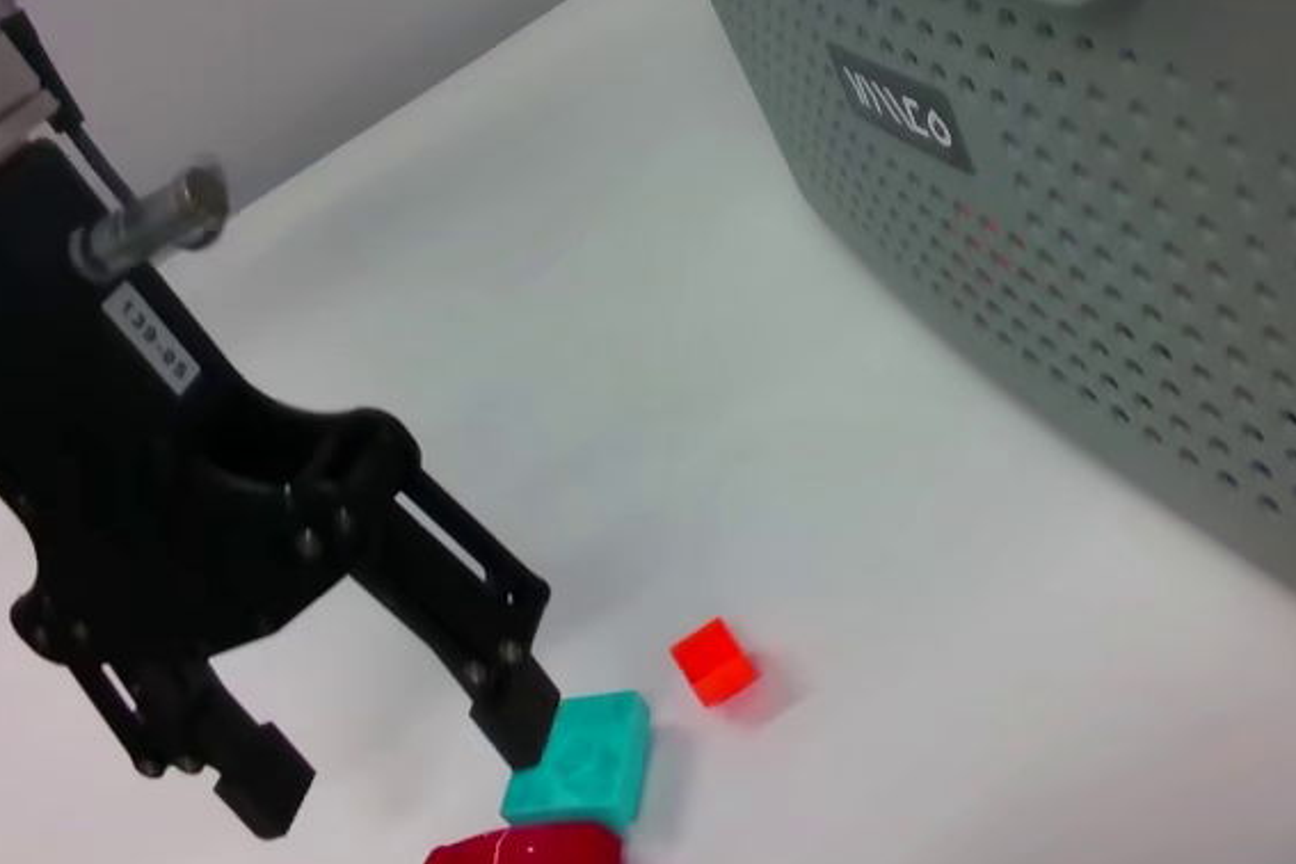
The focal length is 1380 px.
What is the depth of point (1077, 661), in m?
0.306
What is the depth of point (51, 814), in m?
0.419
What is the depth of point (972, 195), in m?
0.302
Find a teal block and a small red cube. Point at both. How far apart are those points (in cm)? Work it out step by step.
Teal block: pixel (586, 760), depth ≈ 33.3 cm
Small red cube: pixel (712, 661), depth ≈ 33.6 cm
Offset across the image ≈ 3.8 cm
Depth offset = 33.6 − 33.3 = 0.3 cm
Distance = √(offset across the image² + depth offset²) = √(3.8² + 0.3²) = 3.8 cm
